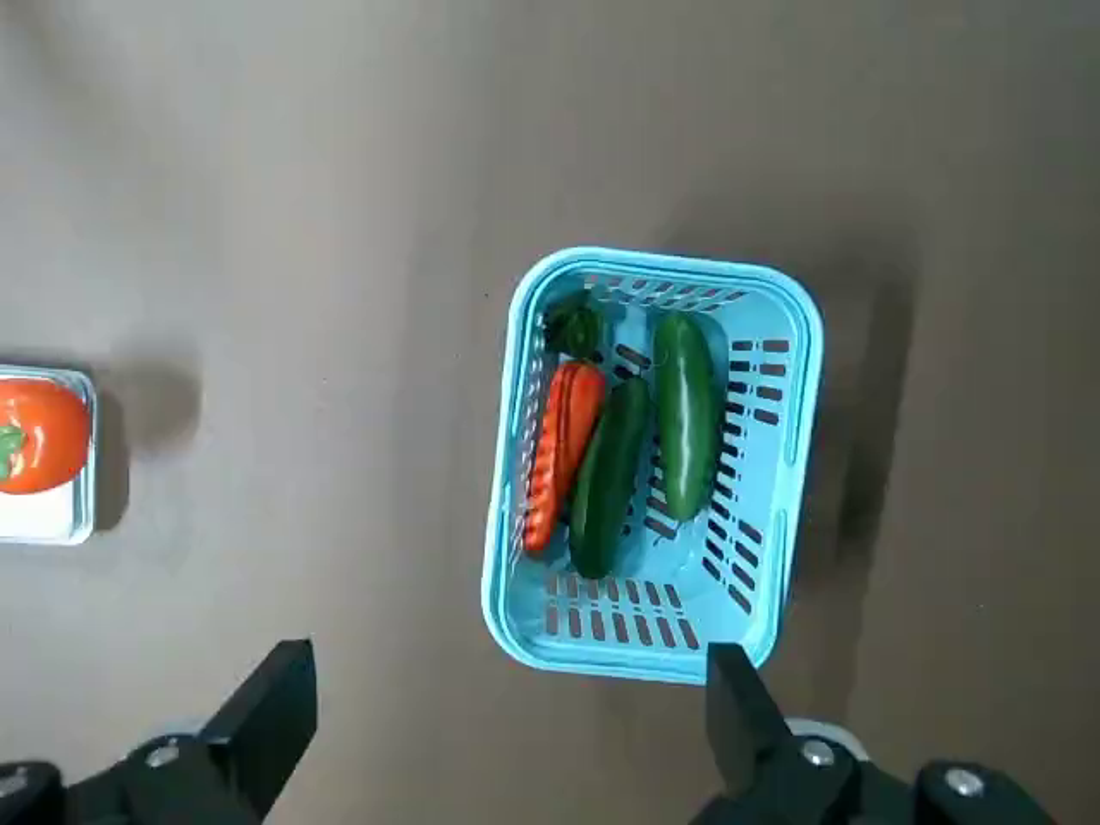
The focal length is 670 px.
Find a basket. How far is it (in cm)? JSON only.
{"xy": [664, 268], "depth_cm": 41.8}
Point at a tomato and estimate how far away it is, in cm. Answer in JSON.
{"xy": [36, 437], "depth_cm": 47.6}
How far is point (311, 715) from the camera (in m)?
0.138
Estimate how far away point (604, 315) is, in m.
0.560
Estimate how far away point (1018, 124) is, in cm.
55.5
